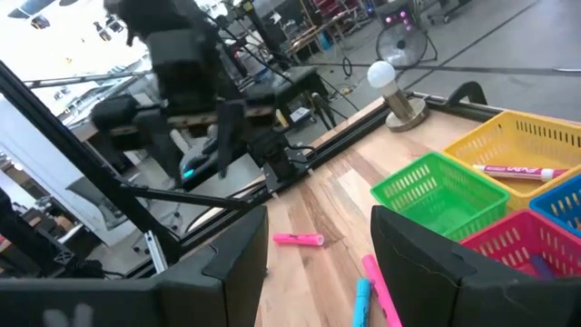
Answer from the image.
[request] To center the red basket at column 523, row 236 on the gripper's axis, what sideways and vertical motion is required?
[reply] right: 22.1 centimetres, down: 11.4 centimetres
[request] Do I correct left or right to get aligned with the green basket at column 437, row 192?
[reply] right
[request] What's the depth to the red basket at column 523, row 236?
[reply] 29.1 centimetres
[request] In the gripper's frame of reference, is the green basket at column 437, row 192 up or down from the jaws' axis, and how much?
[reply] down: 13.9 centimetres
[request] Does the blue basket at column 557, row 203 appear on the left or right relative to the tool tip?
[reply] right
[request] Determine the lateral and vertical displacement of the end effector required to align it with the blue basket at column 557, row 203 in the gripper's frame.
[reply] right: 24.8 centimetres, down: 8.0 centimetres
